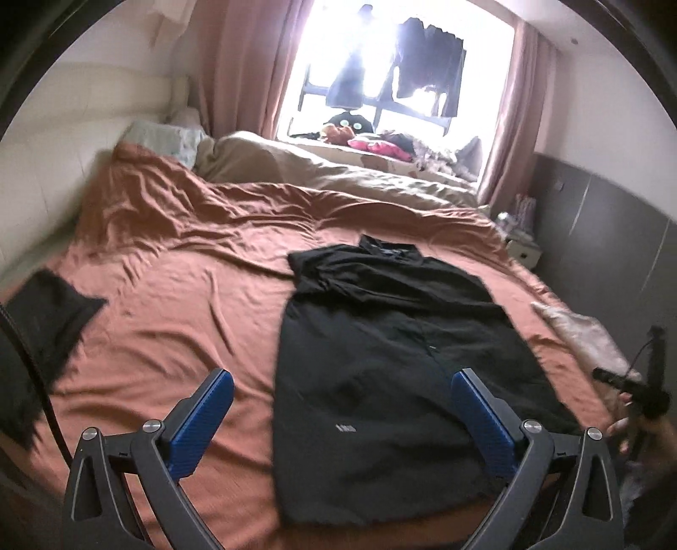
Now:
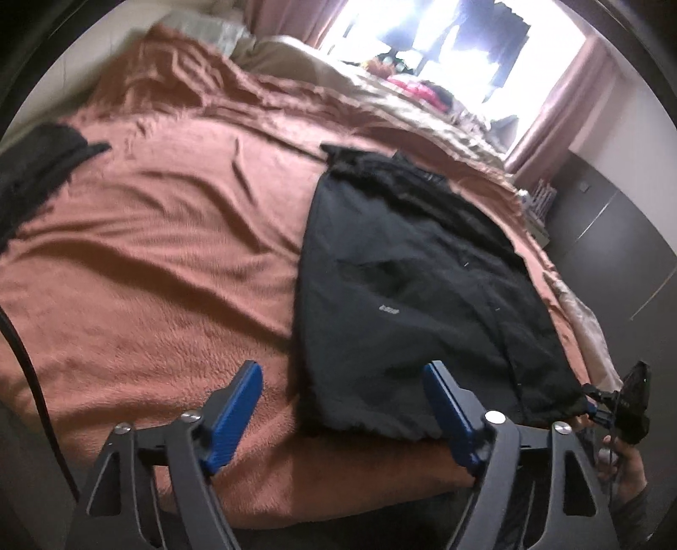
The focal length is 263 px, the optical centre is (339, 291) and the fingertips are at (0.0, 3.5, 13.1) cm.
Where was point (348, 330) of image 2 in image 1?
[311, 455]
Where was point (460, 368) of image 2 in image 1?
[415, 460]
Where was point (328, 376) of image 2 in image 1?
[294, 492]
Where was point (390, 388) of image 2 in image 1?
[347, 491]
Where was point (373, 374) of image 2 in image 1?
[333, 483]
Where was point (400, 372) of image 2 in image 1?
[357, 477]
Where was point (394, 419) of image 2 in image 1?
[349, 514]
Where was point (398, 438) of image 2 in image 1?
[352, 526]
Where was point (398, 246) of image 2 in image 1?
[357, 361]
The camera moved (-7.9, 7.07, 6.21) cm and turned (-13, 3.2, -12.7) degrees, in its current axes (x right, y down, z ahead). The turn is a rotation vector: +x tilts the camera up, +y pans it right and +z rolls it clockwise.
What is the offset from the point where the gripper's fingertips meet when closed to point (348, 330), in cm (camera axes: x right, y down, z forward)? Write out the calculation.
Same point in image 1: (311, 455)
Lens distortion: too large to triangulate
Estimated depth ≈ 19.9 cm
Right of the camera = (x - centre x) × depth / focal length = (348 - 339) × 19.9 / 263 = 0.7 cm
Down from the camera = (y - centre y) × depth / focal length = (330 - 291) × 19.9 / 263 = 3.0 cm
From the fingertips = (right, down, depth) - fingertips = (0.7, 3.0, 19.9) - (0.0, 3.5, 13.1) = (0.7, -0.5, 6.8) cm
Is that point where the fingertips would close? no
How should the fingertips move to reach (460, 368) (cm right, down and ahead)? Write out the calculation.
Same point in image 1: (415, 460)
Lens distortion: too large to triangulate
Estimated depth ≈ 21.2 cm
Right of the camera ≈ 11.0 cm
Down from the camera ≈ 7.0 cm
From the fingertips = (right, down, depth) - fingertips = (11.0, 7.0, 21.2) - (0.0, 3.5, 13.1) = (11.0, 3.5, 8.1) cm
Is that point where the fingertips would close? no
